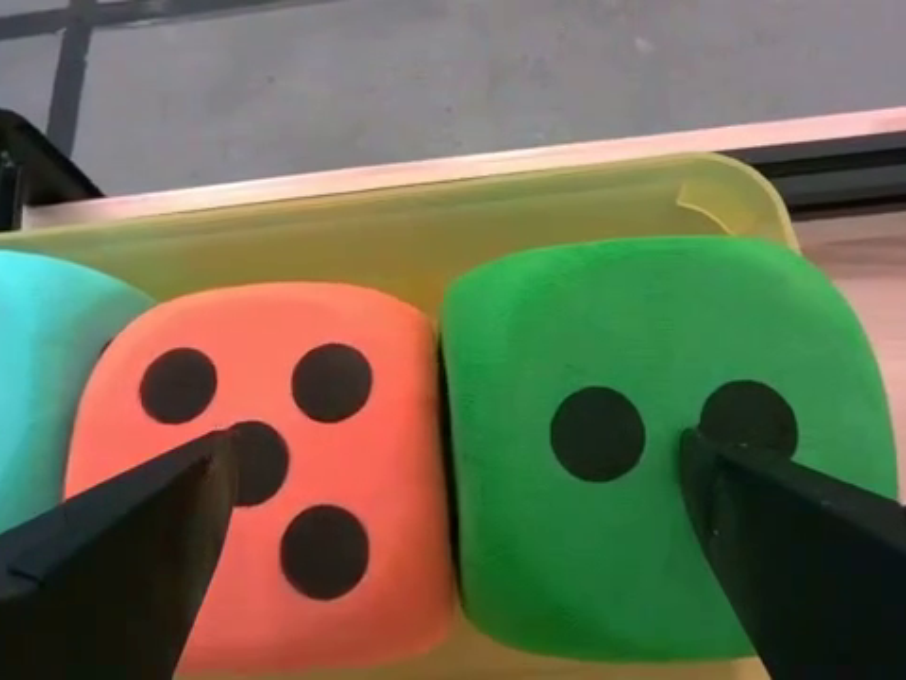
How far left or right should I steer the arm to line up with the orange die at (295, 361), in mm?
left by 32
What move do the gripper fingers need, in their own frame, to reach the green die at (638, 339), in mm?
right by 32, then up by 19, then forward by 7
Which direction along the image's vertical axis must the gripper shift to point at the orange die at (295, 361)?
up
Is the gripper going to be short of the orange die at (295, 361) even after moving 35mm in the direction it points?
No.
